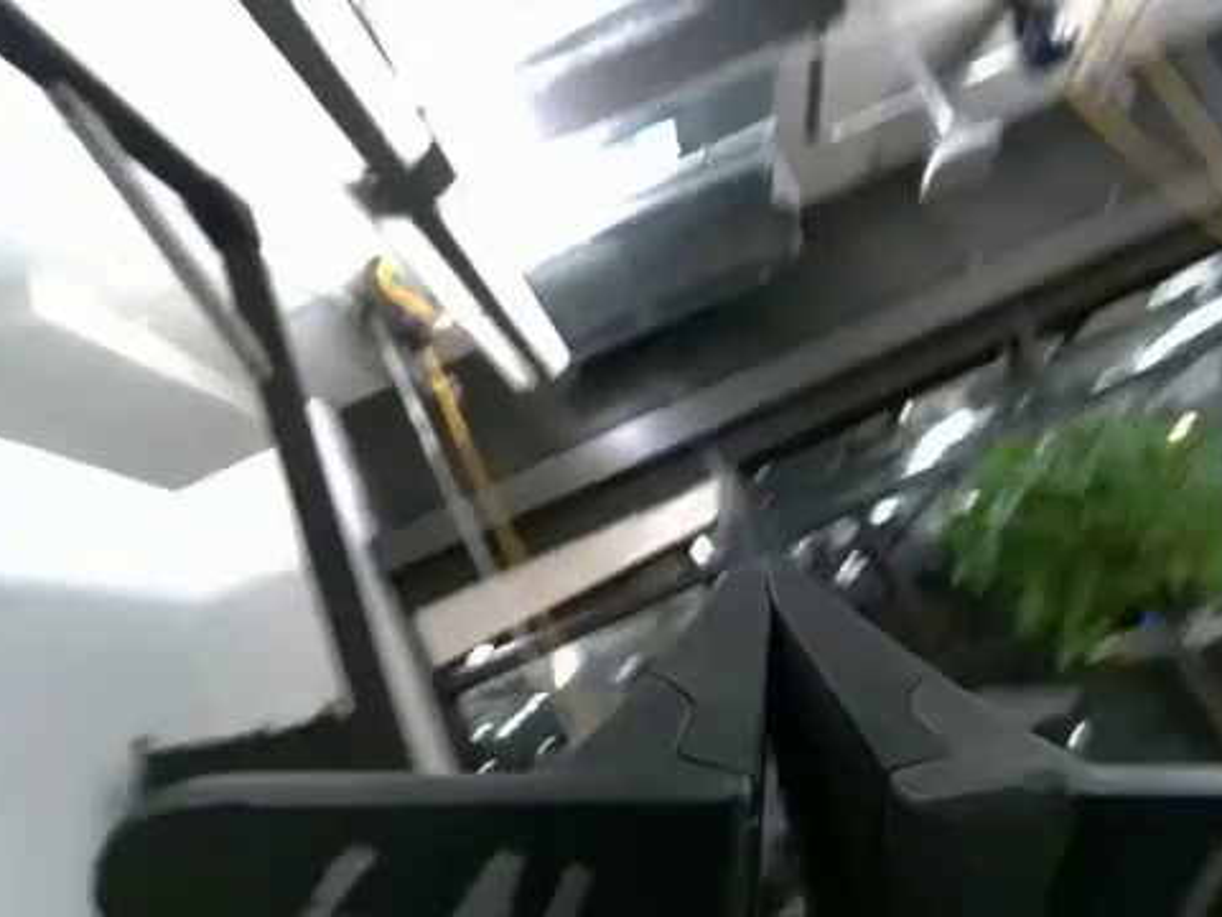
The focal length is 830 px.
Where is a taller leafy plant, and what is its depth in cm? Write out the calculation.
Position in the image: (1098, 536)
Opposite edges: (1057, 430), (1137, 620)
Apparent span = √((1137 − 1057)² + (620 − 430)²) = 206 px
Real span ≈ 16.5 cm
Depth = focal length × real span / apparent span = 830 × 16.5 / 206 = 66.5 cm
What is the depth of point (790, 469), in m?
3.828
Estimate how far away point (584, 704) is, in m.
4.053
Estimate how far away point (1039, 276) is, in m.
3.702
